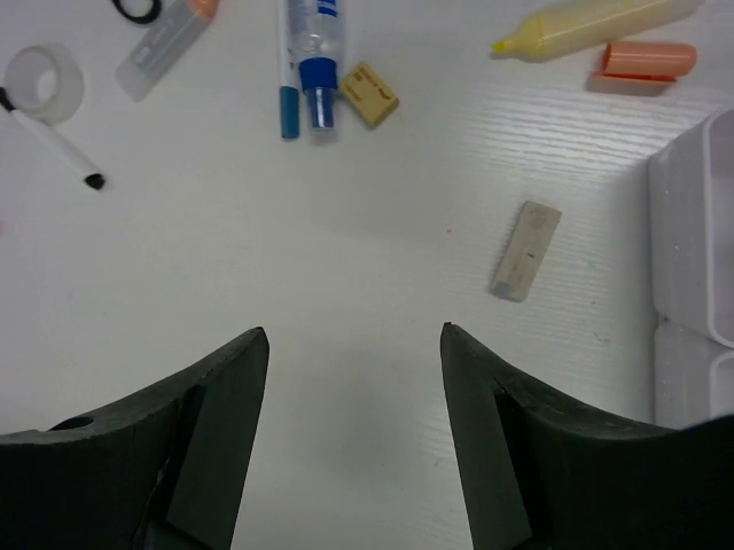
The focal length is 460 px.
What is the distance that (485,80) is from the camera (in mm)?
260

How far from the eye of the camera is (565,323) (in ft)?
0.844

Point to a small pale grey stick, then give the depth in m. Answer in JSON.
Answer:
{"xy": [525, 250], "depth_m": 0.260}

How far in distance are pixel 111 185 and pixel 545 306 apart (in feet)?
1.025

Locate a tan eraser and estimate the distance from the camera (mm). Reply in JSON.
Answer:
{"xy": [369, 94], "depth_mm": 267}

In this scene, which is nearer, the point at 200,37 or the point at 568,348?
the point at 568,348

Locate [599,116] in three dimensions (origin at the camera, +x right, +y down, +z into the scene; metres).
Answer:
(0.126, -0.089, 0.245)

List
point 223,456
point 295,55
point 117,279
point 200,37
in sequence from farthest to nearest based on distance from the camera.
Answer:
1. point 117,279
2. point 200,37
3. point 295,55
4. point 223,456

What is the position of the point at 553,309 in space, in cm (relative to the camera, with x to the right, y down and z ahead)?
(10.5, 1.8, 25.9)

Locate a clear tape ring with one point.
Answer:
[44,83]

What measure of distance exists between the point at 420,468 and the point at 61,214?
12.78 inches

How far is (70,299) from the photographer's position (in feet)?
1.148

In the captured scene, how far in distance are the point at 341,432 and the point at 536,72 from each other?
249 mm

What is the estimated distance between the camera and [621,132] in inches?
9.58

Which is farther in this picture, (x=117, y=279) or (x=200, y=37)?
(x=117, y=279)

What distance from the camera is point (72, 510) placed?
5.7cm

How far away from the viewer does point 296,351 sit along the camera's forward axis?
0.992ft

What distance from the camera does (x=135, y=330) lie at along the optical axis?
33.6 centimetres

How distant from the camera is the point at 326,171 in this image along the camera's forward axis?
28.9 centimetres

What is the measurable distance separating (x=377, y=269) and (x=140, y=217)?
0.596ft
